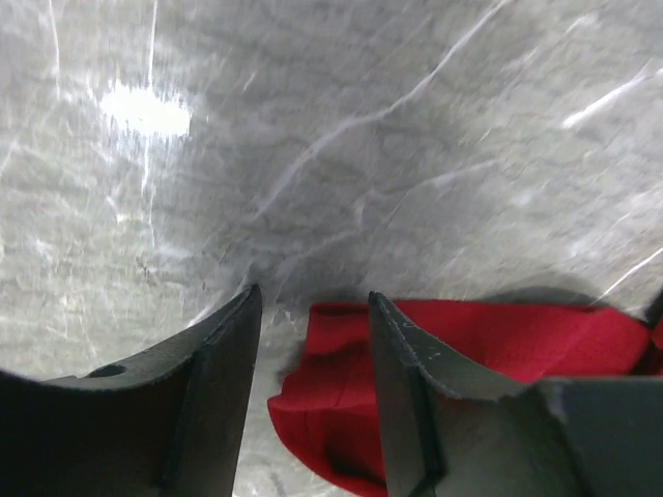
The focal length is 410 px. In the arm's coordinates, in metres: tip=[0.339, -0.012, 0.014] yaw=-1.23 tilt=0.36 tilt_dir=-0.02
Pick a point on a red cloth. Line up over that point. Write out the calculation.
Red cloth: pixel (323, 413)
Going straight down, the gripper lands at: (312, 291)
Offset right in the picture ≈ 0.003 m
Offset up in the picture ≈ -0.067 m
Picture right, in the arm's axes = (cos(yaw), sin(yaw)) = (cos(-1.23), sin(-1.23)) = (0.334, -0.942)
Picture up, in the arm's axes = (-sin(yaw), cos(yaw)) = (0.942, 0.334)
Move = offset right * picture right + offset up * picture up = 0.003 * (0.334, -0.942) + (-0.067) * (0.942, 0.334) = (-0.062, -0.025) m
Target = tip + move = (0.339, -0.012) + (-0.062, -0.025) = (0.277, -0.037) m
Distance to move = sqrt((-0.062)^2 + (-0.025)^2) = 0.067 m
Lined up before the move (within 0.02 m)? 0.067 >= 0.02, so no
